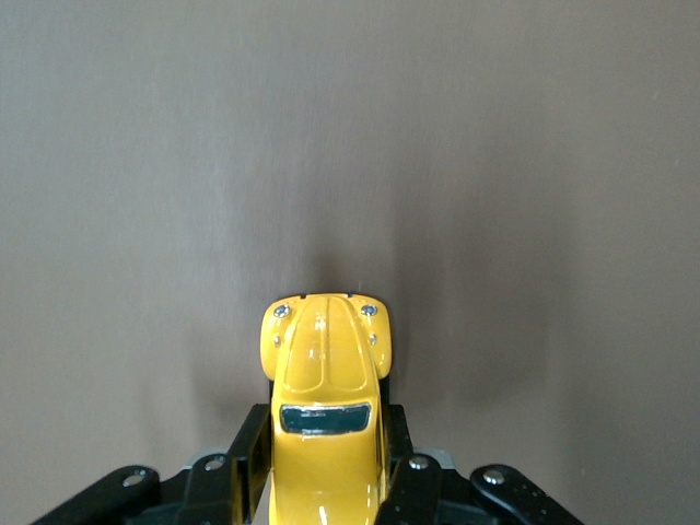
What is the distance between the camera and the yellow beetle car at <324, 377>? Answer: Around 13.9 cm.
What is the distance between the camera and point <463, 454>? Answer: Around 16.9 cm.
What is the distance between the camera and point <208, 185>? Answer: Around 15.9 cm.
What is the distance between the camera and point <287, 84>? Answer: Around 15.8 cm.
